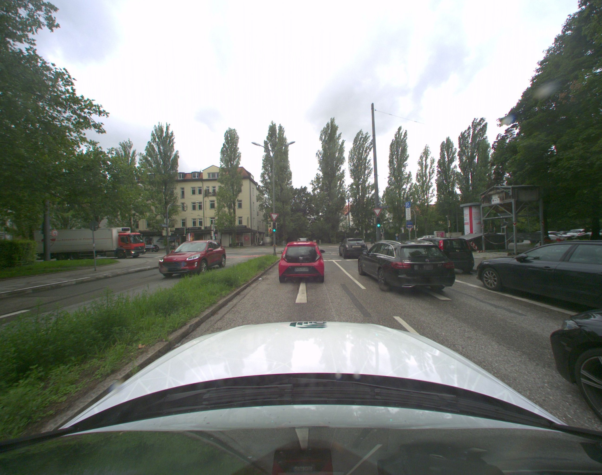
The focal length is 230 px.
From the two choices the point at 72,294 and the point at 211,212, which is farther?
the point at 211,212

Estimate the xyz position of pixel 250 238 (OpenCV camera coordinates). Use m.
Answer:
(-14.25, 0.48, 58.79)

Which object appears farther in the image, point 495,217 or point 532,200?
point 495,217

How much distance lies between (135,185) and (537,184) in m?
26.0

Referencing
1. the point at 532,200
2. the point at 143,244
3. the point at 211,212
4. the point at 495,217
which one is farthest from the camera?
the point at 211,212

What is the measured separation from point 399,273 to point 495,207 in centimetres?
1441

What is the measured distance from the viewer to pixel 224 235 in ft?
194

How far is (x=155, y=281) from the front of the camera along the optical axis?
30.5 ft

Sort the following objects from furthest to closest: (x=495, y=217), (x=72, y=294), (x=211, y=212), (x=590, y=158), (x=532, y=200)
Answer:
1. (x=211, y=212)
2. (x=495, y=217)
3. (x=532, y=200)
4. (x=590, y=158)
5. (x=72, y=294)

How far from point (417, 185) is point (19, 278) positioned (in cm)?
6796

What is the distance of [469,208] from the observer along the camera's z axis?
73.3 feet

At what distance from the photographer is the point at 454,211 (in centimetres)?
6320

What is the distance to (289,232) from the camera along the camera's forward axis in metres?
65.2

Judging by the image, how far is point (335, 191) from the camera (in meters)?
47.1

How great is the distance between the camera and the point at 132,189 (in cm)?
1579

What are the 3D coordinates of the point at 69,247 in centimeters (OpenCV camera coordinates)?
(-2727, 133, 2606)

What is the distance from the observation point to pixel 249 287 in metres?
7.04

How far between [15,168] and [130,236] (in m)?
17.8

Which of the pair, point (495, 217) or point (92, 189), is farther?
point (495, 217)

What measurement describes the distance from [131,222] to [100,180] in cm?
6055

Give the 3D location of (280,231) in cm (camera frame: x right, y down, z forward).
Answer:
(-625, -129, 5767)

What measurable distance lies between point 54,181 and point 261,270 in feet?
43.2

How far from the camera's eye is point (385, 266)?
20.5 feet
